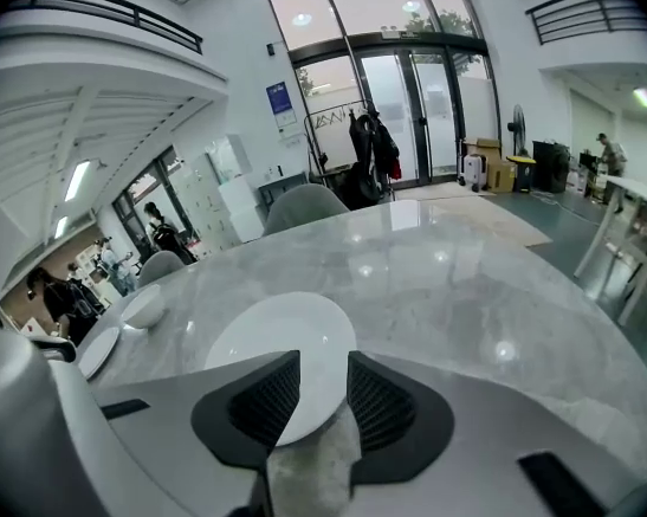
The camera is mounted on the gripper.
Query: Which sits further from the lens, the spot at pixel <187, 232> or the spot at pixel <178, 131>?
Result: spot at pixel <187, 232>
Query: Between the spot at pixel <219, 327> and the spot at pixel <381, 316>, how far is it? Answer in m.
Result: 0.2
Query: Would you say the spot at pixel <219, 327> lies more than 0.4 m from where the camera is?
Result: No.
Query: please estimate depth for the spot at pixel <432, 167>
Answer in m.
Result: 2.7
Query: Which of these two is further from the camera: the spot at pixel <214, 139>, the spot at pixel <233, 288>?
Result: spot at pixel <214, 139>
